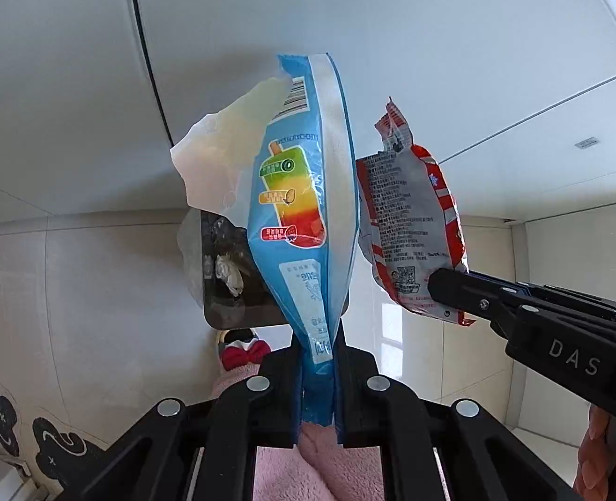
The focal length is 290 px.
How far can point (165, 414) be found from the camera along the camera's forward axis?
62mm

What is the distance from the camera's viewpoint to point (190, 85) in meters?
0.19

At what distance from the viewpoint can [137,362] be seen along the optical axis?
586mm

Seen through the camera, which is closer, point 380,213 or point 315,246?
point 315,246

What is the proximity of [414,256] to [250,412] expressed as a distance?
0.398 ft

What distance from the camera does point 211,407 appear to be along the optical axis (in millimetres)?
73

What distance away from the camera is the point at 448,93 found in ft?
0.70

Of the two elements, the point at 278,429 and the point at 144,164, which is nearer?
the point at 278,429

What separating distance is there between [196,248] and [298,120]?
1.249 ft

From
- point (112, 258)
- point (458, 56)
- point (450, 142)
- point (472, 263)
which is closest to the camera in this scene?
point (458, 56)

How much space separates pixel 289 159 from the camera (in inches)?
4.47

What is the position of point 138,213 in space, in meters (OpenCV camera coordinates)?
(-0.418, -0.093, 0.619)

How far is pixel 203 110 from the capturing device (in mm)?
237

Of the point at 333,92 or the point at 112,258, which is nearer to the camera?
the point at 333,92

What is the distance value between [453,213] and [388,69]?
0.14 m

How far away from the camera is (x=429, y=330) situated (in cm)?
82.7

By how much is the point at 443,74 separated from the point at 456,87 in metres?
0.03

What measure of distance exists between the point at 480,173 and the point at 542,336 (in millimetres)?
455

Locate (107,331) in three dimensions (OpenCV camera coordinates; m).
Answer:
(-0.501, 0.197, 0.570)

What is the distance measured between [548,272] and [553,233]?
0.16m

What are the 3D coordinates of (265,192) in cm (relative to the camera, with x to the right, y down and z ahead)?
(-1.7, -2.2, 11.0)

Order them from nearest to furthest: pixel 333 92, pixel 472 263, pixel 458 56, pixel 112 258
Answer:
1. pixel 333 92
2. pixel 458 56
3. pixel 112 258
4. pixel 472 263

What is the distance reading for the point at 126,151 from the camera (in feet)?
0.95
